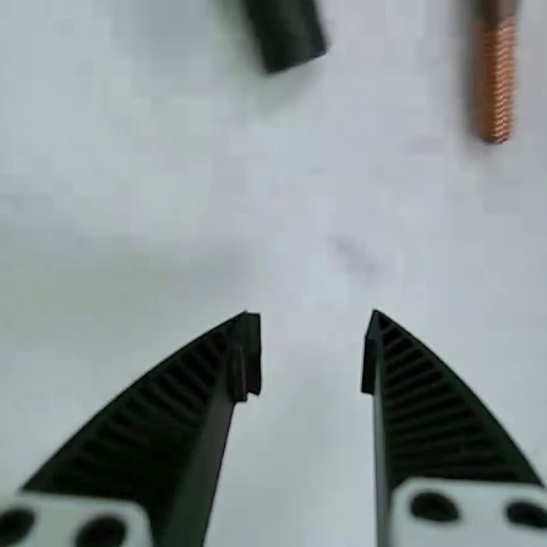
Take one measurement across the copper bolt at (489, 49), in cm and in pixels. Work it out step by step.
Actual size ≈ 1.1 cm
Edge pixels: (472, 49), (514, 51)
Size in the image = √((514 − 472)² + (51 − 49)²) = 42 px
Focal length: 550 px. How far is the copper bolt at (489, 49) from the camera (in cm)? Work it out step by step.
Distance = focal length × actual size / size in the image = 550 × 1.1 / 42 = 14.4 cm
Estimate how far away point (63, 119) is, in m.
0.164
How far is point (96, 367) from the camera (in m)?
0.186
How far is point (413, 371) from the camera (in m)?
0.108
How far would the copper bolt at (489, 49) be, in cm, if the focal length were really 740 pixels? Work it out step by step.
Distance = focal length × actual size / size in the image = 740 × 1.1 / 42 = 19.4 cm
